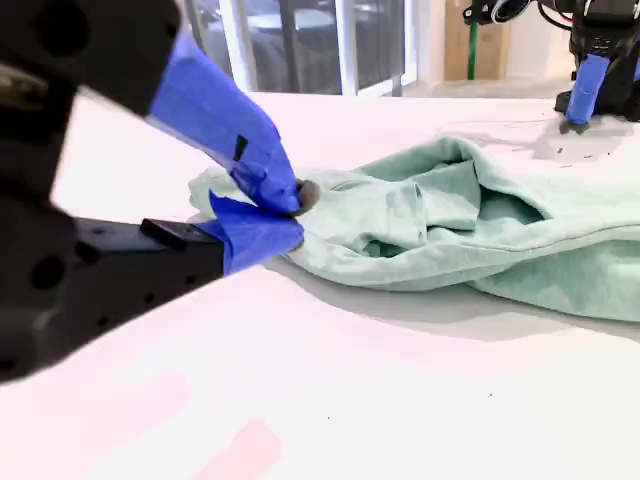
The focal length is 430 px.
- Estimate how far from the lens the spot at pixel <231, 427> is. Report lengths in feet. Reply in plain English.
- About 0.5 ft.
- How far away does the spot at pixel <432, 59> sit from the point where this was shot (feet)? Reply in plain English.
- Depth: 10.3 ft.
- Camera-wise, the spot at pixel <377, 31> or the spot at pixel <621, 300>, which is closer? Reply in plain English.
- It looks like the spot at pixel <621, 300> is nearer.
- Taking depth into account, what's the distance between the spot at pixel <231, 427> and the spot at pixel <377, 31> (feet)? Reply in plain English.
- I'd say 10.0 ft.
- What's nearer the camera in this picture, the spot at pixel <560, 413> or the spot at pixel <329, 40>? Reply in plain English.
- The spot at pixel <560, 413>.
- How far off is the spot at pixel <621, 300> from the spot at pixel <329, 40> (feet)? Reply in plain English.
- My estimate is 8.9 ft.
